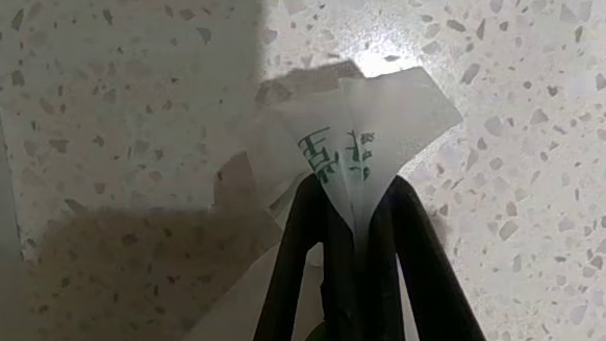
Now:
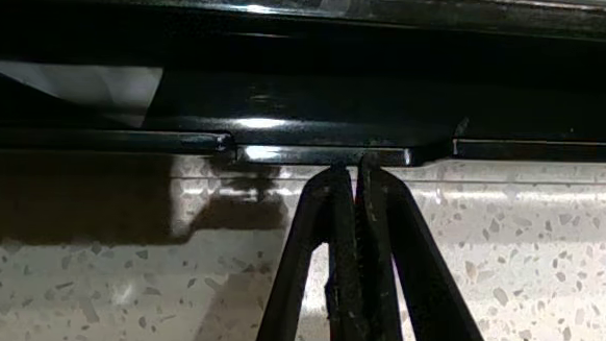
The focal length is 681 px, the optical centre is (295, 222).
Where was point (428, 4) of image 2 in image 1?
out of view
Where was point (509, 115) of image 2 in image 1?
out of view
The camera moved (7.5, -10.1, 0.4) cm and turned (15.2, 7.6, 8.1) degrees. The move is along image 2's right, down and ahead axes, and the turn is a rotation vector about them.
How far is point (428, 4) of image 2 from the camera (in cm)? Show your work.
Same point in image 1: out of view, so can't triangulate
Depth by eye ~ 13.0 cm
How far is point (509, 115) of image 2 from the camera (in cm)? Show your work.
Same point in image 1: out of view, so can't triangulate
Depth by eye ~ 18.5 cm
